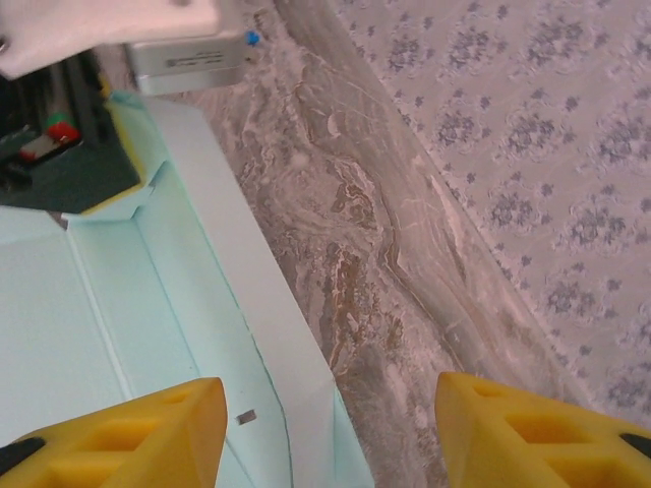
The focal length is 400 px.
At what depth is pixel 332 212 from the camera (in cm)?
36.8

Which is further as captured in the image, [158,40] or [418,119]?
[418,119]

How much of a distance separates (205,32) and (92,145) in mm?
56

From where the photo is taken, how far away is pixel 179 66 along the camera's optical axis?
0.140 meters

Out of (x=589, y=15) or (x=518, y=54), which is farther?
(x=518, y=54)

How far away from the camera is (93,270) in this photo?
0.236 m

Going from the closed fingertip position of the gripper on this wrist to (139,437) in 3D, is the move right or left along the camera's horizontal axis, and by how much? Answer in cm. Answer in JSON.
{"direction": "left", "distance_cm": 3.5}

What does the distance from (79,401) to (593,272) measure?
0.458 meters

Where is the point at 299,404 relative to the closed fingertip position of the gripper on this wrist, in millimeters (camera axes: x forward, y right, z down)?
(57, -11, 25)

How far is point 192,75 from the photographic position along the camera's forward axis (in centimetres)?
14.6

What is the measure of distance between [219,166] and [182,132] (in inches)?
0.86

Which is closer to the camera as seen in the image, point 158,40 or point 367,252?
point 158,40

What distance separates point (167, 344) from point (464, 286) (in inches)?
11.57

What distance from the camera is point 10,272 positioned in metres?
0.217

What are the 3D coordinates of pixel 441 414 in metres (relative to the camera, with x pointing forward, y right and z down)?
(0.090, 0.026, 0.039)

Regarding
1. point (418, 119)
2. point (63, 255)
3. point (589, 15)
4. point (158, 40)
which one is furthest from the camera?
point (418, 119)

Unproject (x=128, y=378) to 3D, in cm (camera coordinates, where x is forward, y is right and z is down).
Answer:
(22.7, -11.4, 7.7)

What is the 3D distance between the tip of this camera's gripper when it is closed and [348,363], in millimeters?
224

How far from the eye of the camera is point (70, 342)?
22.1 cm

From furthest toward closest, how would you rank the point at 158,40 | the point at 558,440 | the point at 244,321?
the point at 244,321 → the point at 158,40 → the point at 558,440

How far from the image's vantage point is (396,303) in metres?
0.358

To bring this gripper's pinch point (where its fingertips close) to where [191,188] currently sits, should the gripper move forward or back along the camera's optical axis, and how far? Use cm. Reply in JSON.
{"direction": "forward", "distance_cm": 7.4}

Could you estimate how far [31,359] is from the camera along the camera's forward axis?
0.210 m

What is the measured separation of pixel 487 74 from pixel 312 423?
16.15 inches

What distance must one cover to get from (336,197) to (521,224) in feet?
0.735

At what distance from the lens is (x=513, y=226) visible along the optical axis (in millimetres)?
456

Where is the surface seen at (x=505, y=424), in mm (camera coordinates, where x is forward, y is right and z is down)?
(67, 30, 31)
